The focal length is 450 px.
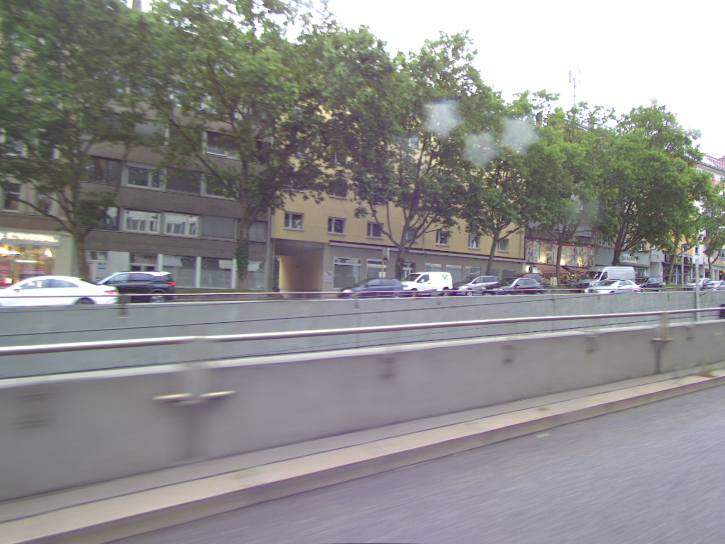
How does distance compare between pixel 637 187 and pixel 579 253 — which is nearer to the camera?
pixel 637 187

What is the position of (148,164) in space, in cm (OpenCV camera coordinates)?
(-1497, -723, 3180)

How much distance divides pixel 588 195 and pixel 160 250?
112ft

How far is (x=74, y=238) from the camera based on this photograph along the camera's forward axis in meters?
25.3

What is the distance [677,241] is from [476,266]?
91.0 feet

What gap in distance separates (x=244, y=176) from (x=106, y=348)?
1915cm

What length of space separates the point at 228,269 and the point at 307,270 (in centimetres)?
810

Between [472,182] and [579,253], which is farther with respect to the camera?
[579,253]

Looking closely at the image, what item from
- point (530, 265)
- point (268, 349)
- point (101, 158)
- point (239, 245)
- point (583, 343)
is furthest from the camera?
point (530, 265)

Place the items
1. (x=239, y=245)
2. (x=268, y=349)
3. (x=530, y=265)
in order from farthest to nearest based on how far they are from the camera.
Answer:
1. (x=530, y=265)
2. (x=239, y=245)
3. (x=268, y=349)

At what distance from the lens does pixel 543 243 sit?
50.1 metres

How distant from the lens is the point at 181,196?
107ft

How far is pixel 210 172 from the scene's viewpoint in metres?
28.5

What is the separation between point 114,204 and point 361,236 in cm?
1872

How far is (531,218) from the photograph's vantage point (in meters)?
40.4

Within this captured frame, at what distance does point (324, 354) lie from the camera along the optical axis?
45.6 ft

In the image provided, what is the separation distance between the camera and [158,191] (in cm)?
3195

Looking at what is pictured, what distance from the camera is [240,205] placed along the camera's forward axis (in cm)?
2872

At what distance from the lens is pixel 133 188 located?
31.2 meters

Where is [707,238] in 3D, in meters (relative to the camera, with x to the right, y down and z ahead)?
(45.00, -4.23, 56.91)

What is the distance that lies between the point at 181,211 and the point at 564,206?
29986 mm

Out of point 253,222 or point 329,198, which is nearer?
point 253,222

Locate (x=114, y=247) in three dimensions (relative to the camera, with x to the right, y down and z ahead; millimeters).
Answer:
(-16714, -1570, 30635)
